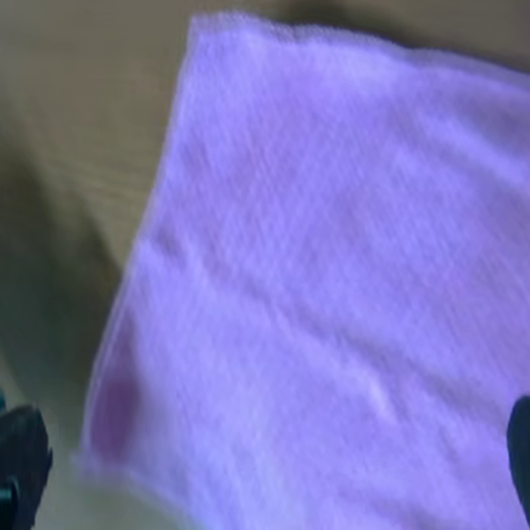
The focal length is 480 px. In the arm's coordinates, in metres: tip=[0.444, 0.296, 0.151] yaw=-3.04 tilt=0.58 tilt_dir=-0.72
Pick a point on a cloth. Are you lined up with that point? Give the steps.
Cloth: pixel (436, 245)
Where the gripper would land: (396, 329)
Gap right in the picture: about 0.019 m
Gap up in the picture: about 0.042 m
Picture right, in the arm's axes = (cos(yaw), sin(yaw)) = (cos(-3.04), sin(-3.04)) = (-0.995, -0.101)
Picture up, in the arm's axes = (-sin(yaw), cos(yaw)) = (0.101, -0.995)
Move = gap right * picture right + gap up * picture up = 0.019 * (-0.995, -0.101) + 0.042 * (0.101, -0.995) = (-0.015, -0.044) m
New position = tip + move = (0.444, 0.296) + (-0.015, -0.044) = (0.429, 0.252) m
Distance to move = sqrt((-0.015)^2 + (-0.044)^2) = 0.046 m
Lined up (within 0.02 m)? 0.046 >= 0.02, so no
